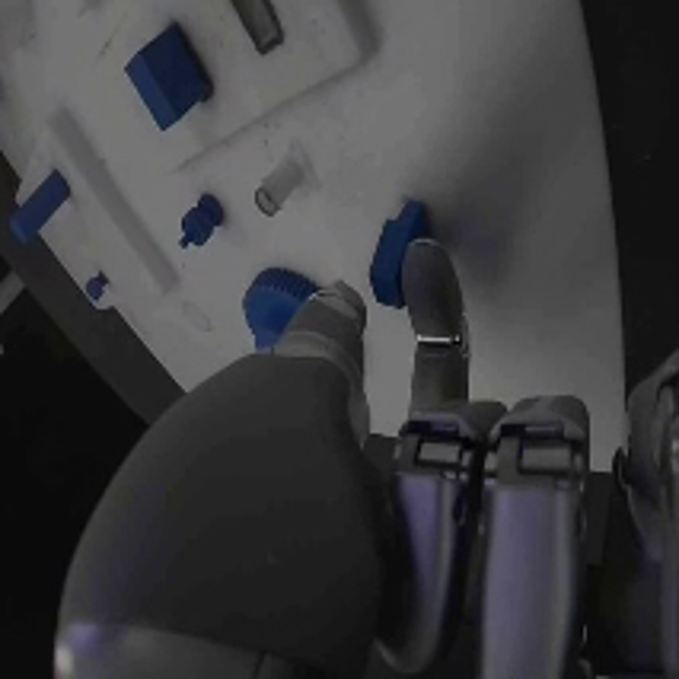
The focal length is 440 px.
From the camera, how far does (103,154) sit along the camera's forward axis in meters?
0.21

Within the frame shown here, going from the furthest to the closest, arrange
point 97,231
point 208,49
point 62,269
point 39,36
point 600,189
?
point 62,269 > point 97,231 > point 39,36 > point 208,49 > point 600,189

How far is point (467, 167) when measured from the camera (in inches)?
4.52

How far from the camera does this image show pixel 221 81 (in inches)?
5.03

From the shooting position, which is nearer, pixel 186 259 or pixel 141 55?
pixel 141 55

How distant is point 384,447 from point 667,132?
0.665 ft

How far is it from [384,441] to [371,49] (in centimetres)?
18.3

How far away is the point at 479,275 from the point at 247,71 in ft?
0.30

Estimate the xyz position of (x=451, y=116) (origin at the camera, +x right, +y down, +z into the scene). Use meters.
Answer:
(0.029, -0.048, 0.108)

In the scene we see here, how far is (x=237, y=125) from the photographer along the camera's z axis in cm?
13.8

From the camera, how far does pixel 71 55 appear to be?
0.17m

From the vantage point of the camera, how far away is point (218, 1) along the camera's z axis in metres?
0.11

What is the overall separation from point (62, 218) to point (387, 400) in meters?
0.24

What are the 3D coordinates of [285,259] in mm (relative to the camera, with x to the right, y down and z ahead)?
(-24, -28, 188)

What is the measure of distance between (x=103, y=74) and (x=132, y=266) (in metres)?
0.11

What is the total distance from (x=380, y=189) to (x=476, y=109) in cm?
4.1

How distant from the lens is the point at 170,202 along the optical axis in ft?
0.67

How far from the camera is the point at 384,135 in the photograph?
0.12 metres

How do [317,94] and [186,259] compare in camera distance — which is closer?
[317,94]

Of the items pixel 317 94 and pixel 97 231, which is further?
pixel 97 231

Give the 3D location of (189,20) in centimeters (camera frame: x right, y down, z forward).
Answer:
(-4.7, -7.9, 11.6)

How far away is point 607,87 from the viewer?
0.08 m

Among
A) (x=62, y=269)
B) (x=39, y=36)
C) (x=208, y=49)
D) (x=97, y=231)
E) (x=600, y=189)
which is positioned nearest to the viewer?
(x=600, y=189)
